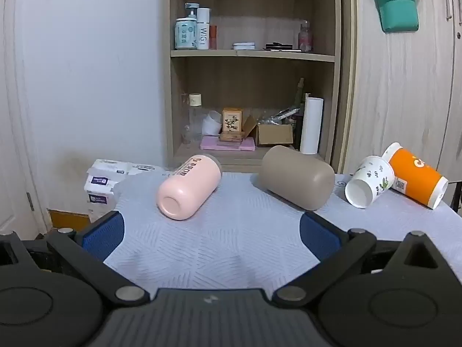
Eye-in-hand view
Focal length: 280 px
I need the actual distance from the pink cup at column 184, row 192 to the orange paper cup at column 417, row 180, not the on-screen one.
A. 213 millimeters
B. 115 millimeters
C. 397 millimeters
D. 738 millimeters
C
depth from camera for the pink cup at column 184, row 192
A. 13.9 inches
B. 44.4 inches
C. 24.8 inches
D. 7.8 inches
A
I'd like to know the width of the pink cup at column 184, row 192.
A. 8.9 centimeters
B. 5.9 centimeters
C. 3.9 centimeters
B
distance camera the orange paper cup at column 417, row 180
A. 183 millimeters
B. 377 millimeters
B
